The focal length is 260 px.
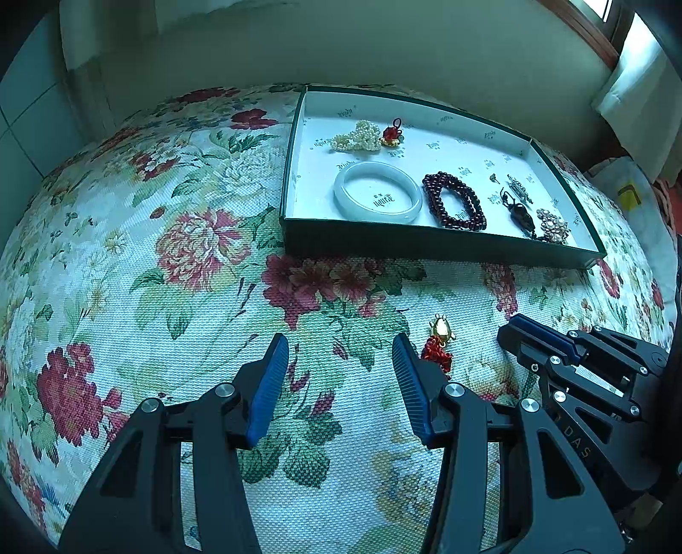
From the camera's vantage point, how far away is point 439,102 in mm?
362

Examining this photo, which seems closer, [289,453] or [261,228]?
[289,453]

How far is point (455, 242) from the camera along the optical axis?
0.508ft

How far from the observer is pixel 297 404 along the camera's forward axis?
0.122m

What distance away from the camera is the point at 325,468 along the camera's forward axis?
10.6 centimetres

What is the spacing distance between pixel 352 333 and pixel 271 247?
7.6cm

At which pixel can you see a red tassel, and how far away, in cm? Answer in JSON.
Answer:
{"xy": [437, 354], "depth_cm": 13.2}

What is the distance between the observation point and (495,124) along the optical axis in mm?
268

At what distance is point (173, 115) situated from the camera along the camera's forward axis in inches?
11.29

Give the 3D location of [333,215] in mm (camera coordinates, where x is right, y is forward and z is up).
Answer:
(-5, 183, 42)

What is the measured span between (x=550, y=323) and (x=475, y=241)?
0.351ft

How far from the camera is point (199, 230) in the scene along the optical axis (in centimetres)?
16.5

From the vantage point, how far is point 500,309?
16.4 cm

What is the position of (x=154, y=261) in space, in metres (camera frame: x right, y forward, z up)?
(-0.130, 0.150, 0.010)

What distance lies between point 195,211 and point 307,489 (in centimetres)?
19.8

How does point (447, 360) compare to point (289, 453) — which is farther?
point (447, 360)

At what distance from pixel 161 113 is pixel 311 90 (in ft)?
0.894
